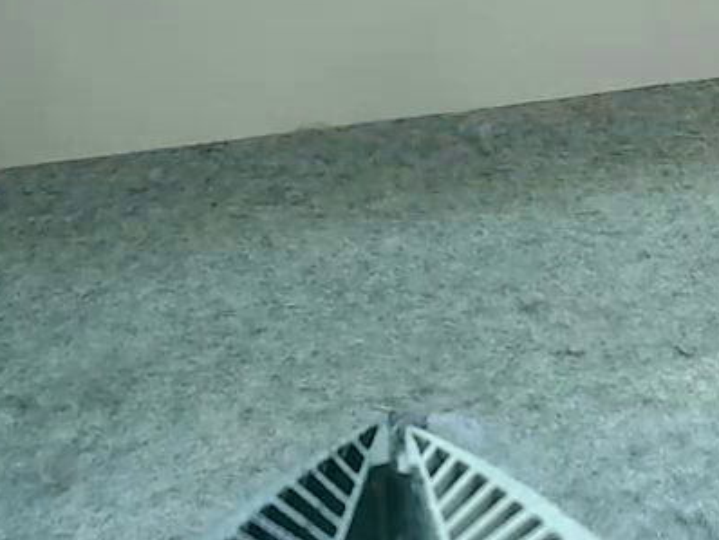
Of the point at (499, 423) and the point at (170, 129), the shallower in depth is the point at (499, 423).
The scene depth at the point at (445, 147) is 17.5 in.
From where the picture was taken, the point at (690, 134) is about 17.1 in away.
Going straight from the point at (690, 134) to the point at (499, 423) covers 9.2 in.
The camera is separated from the point at (459, 279) by 14.0 in.
In the real scene, the point at (445, 147) and the point at (589, 26) are separated by 4.3 in, point to point.
